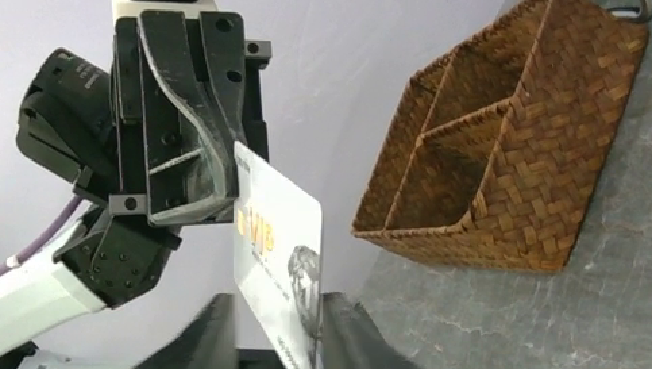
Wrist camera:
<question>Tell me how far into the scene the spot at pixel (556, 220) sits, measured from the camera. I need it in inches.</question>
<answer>It's roughly 15.6in from the lens.</answer>
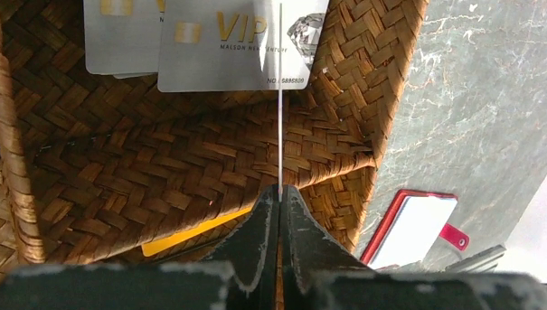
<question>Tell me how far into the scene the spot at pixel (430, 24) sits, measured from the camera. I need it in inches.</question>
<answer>It's roughly 11.8in from the lens.</answer>
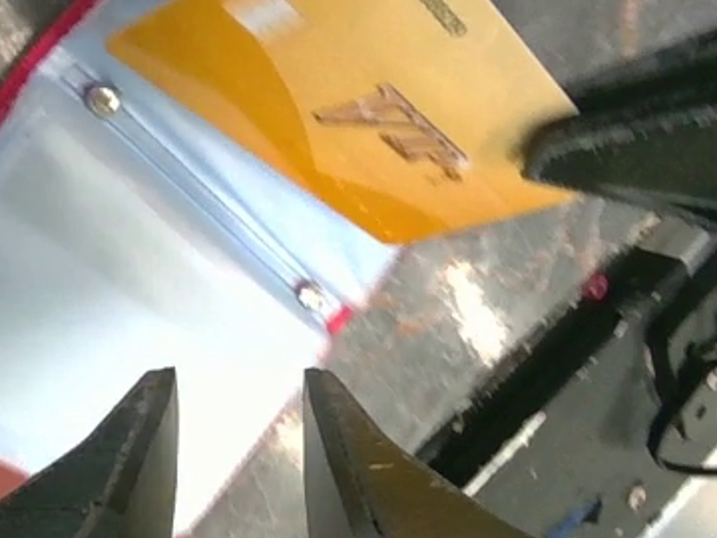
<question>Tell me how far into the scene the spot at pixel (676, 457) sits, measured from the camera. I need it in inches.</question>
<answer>It's roughly 14.1in from the lens.</answer>
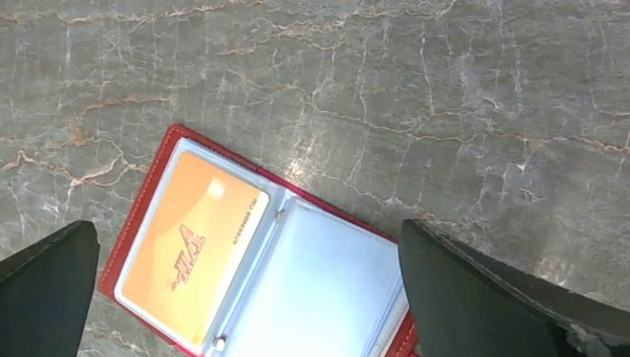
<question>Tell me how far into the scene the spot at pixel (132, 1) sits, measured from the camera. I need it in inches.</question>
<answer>It's roughly 11.4in from the lens.</answer>
